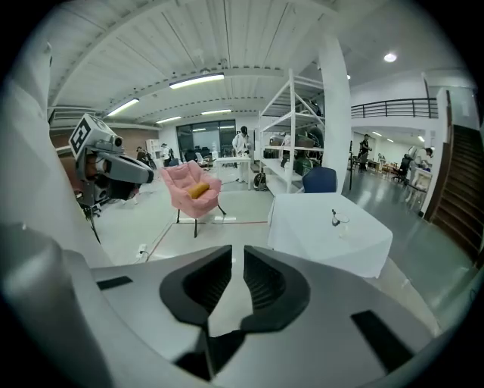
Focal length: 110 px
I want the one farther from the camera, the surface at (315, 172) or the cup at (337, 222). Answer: surface at (315, 172)
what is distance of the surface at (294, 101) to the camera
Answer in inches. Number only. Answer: 41.7
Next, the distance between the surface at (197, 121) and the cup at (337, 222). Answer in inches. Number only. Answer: 243.1
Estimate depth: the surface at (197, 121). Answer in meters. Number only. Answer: 4.778
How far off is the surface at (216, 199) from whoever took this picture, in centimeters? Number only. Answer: 158.4
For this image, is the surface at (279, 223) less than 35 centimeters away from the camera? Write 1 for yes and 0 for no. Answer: 0
